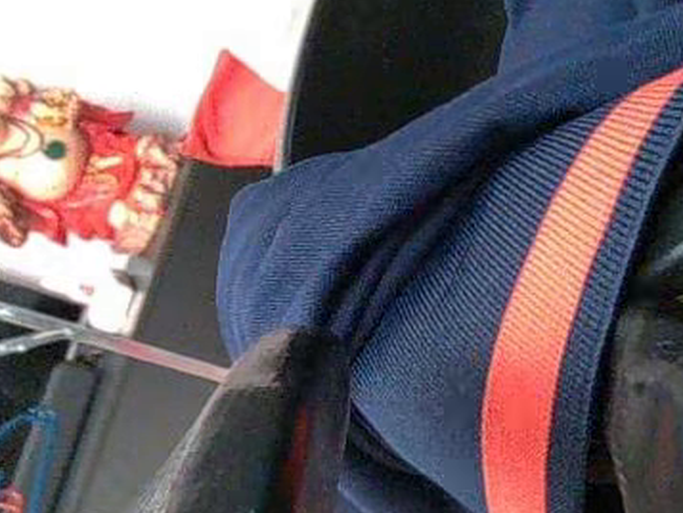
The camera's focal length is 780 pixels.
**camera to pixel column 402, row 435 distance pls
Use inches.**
4.6 inches

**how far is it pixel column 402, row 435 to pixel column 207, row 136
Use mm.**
802 millimeters

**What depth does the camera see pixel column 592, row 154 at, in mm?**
94 millimeters

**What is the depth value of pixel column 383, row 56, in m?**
0.307 meters

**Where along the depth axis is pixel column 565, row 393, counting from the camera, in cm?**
9.0 centimeters

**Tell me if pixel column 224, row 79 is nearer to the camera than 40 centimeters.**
no

